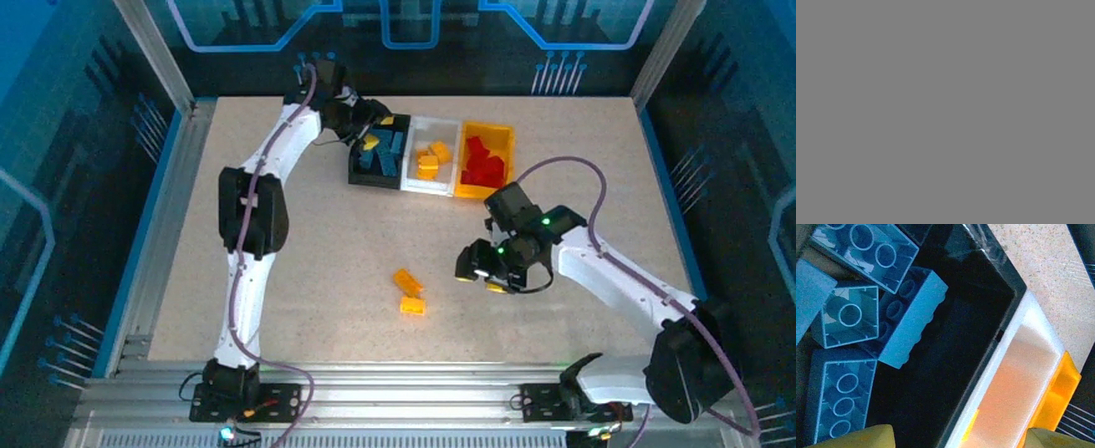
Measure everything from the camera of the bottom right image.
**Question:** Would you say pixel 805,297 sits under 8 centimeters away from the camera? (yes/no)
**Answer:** no

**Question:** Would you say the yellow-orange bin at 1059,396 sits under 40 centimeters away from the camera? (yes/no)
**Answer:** yes

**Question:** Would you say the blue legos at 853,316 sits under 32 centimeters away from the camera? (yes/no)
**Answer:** yes

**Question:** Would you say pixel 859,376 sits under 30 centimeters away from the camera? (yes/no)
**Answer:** yes

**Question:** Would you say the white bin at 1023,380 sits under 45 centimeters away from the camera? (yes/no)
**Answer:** yes

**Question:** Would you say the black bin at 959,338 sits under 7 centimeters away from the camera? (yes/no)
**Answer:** no

